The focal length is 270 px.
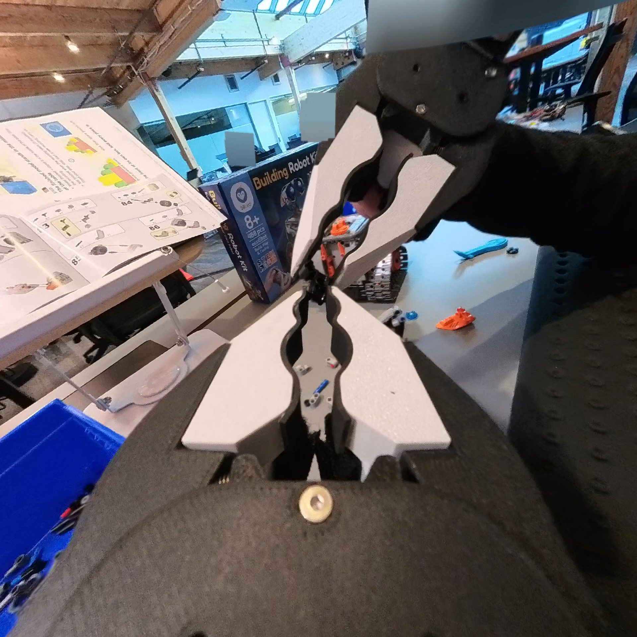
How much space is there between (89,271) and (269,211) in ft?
0.932

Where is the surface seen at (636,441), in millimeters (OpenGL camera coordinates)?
(211, -81, -177)

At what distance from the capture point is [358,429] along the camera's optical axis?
0.068 meters

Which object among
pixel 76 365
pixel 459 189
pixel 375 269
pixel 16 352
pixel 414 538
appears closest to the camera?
pixel 414 538

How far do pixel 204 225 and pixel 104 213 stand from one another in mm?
119

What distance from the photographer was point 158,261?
335 millimetres

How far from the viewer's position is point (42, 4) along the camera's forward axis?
11.719 feet

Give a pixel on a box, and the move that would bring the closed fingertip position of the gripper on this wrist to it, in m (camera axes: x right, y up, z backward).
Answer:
[255, 220], offset (-0.110, 0.154, -0.311)

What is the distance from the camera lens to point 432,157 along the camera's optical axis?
14.9cm

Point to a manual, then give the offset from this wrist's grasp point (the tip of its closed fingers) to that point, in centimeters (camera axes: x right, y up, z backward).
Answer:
(86, 206), offset (-29.5, 12.6, -18.8)

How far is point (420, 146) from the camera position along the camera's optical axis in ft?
0.535

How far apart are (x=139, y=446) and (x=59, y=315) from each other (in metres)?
0.308

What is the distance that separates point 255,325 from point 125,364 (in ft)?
1.727

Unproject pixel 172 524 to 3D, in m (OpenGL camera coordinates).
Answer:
(-0.026, -0.036, -0.047)

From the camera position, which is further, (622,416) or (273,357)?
(622,416)

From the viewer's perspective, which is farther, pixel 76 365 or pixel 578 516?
pixel 76 365

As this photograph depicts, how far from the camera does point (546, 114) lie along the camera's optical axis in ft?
5.169

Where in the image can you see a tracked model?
(379,268)

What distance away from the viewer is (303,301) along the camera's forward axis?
4.83 inches

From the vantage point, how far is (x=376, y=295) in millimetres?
408
